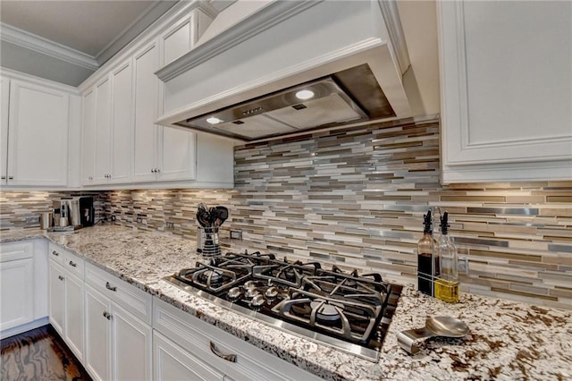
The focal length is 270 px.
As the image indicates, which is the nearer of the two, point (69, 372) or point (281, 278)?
point (281, 278)

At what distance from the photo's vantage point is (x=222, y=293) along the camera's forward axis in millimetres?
1050

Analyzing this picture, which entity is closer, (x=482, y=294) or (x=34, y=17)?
(x=482, y=294)

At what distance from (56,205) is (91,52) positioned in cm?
177

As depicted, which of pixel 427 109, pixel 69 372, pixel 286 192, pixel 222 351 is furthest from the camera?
pixel 69 372

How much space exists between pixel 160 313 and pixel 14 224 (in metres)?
2.77

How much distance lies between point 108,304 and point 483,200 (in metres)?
1.92

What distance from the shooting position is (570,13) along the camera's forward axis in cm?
64

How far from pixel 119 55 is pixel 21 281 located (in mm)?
2145

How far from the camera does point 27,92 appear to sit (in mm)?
2588

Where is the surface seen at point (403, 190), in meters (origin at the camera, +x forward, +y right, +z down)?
(1.18, 0.52, 0.00)

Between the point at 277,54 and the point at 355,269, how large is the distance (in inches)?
37.9

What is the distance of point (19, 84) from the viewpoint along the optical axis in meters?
2.54

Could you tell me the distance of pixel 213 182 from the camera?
172cm

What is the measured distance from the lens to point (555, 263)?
35.3 inches

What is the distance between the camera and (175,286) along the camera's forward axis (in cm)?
115

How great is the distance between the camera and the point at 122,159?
223cm

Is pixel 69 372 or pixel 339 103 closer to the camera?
pixel 339 103

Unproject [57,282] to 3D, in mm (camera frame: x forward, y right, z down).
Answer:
(2234, -1918, 770)

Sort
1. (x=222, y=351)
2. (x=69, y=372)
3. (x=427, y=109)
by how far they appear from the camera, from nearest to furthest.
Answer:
(x=222, y=351)
(x=427, y=109)
(x=69, y=372)

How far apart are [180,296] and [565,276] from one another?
4.46 ft

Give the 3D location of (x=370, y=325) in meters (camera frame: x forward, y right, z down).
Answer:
(0.76, 0.24, 0.38)

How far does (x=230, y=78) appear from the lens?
1072 mm
